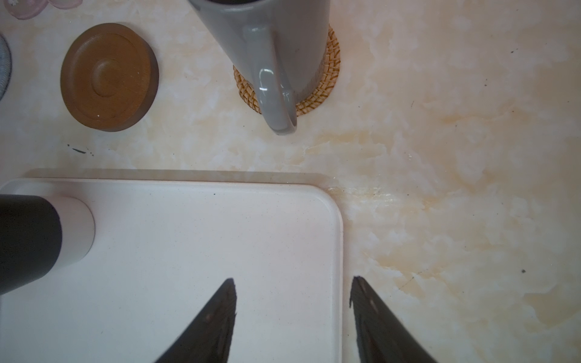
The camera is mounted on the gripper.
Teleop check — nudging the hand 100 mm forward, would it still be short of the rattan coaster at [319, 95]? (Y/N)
Y
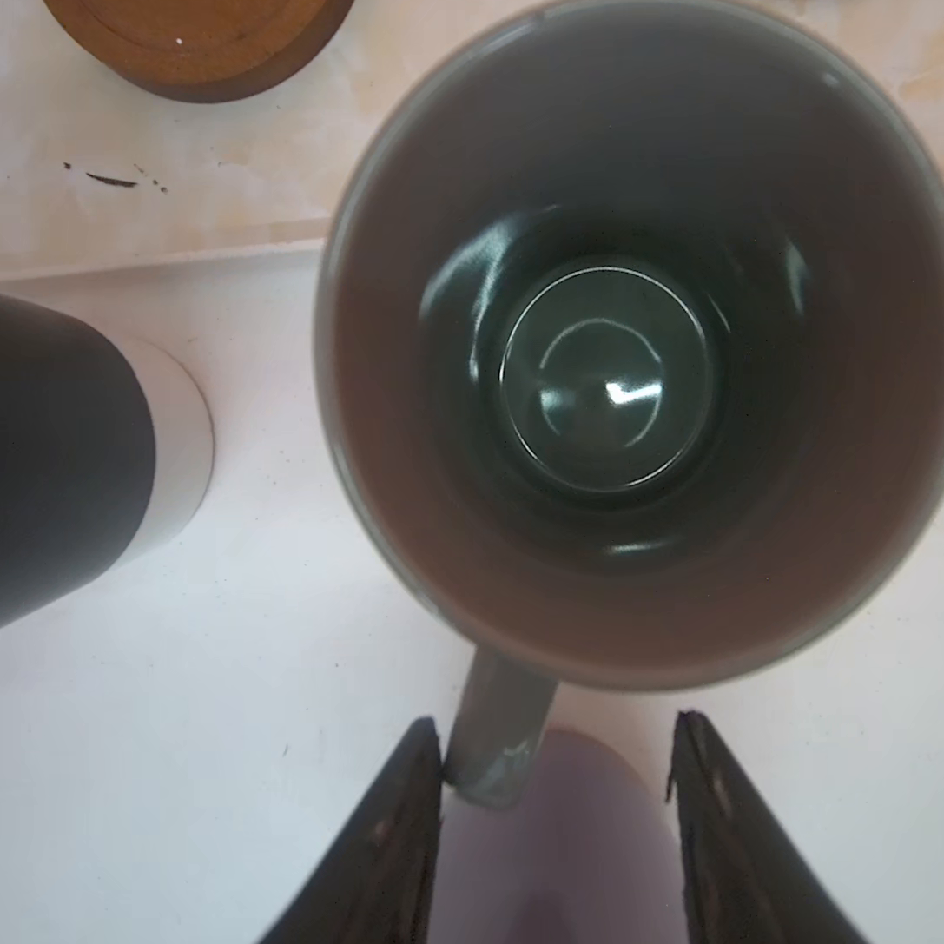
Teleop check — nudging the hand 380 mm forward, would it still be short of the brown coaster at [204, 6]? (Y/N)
N
